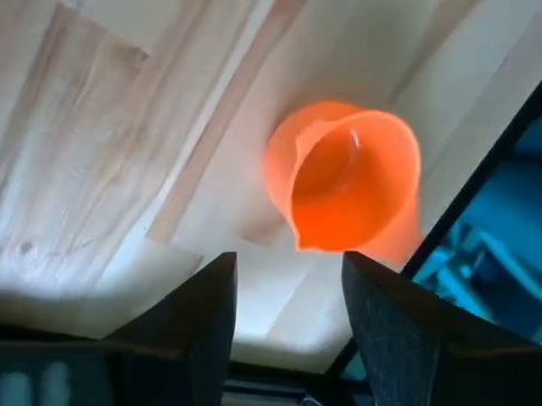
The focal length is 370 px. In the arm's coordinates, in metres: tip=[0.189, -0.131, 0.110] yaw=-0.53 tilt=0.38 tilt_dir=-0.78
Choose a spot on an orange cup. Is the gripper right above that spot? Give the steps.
Orange cup: pixel (349, 186)
Spot straight below the gripper: (200, 153)
Offset right in the picture ≈ 0.097 m
Offset up in the picture ≈ -0.031 m
Picture right, in the arm's axes = (cos(yaw), sin(yaw)) = (cos(-0.53), sin(-0.53)) = (0.863, -0.506)
Picture up, in the arm's axes = (-sin(yaw), cos(yaw)) = (0.506, 0.863)
Move = offset right · picture right + offset up · picture up = 0.097 · (0.863, -0.506) + (-0.031) · (0.506, 0.863) = (0.068, -0.076) m
New position = tip + move = (0.189, -0.131) + (0.068, -0.076) = (0.257, -0.207) m
Distance to move = √(0.068² + (-0.076)²) = 0.102 m
Lined up (within 0.02 m)? 0.102 ≥ 0.02, so no
